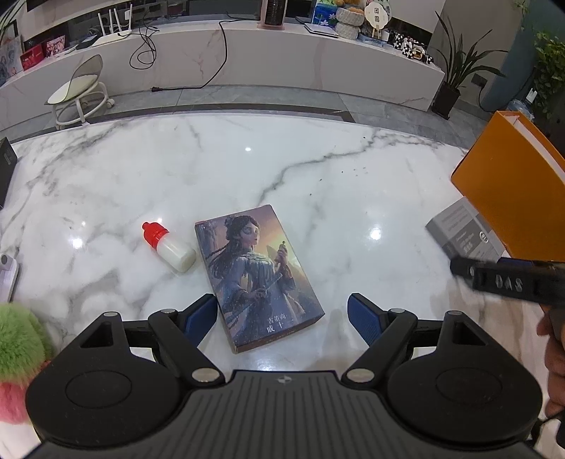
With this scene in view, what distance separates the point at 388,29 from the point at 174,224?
171.6 cm

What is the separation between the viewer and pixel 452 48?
3.490ft

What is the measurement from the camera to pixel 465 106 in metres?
1.578

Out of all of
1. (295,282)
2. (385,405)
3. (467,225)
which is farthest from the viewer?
(467,225)

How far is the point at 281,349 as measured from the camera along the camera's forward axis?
0.527 ft

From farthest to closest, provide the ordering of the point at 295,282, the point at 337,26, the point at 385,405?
the point at 337,26 → the point at 295,282 → the point at 385,405

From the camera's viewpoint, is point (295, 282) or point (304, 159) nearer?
point (295, 282)

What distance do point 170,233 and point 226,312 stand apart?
0.076 meters

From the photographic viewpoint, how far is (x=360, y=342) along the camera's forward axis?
0.169m

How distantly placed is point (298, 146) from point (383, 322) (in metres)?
0.223

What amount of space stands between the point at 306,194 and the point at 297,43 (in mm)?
1140

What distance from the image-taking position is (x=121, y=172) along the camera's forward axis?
0.221m

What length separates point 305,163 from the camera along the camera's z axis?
26.0cm

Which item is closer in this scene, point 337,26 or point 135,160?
point 135,160

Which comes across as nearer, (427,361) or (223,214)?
(427,361)

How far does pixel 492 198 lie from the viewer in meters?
0.243

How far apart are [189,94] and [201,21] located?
0.442 m

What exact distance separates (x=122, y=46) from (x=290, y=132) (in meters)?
1.196

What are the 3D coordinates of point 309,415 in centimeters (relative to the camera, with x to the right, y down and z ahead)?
(0.5, 4.0, 4.9)

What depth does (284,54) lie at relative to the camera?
1.027 metres

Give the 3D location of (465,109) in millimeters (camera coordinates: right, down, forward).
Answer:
(1487, -1049, 1607)

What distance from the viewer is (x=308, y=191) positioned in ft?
0.782

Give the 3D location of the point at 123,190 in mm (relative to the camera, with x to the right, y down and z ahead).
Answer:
(-150, -44, 210)
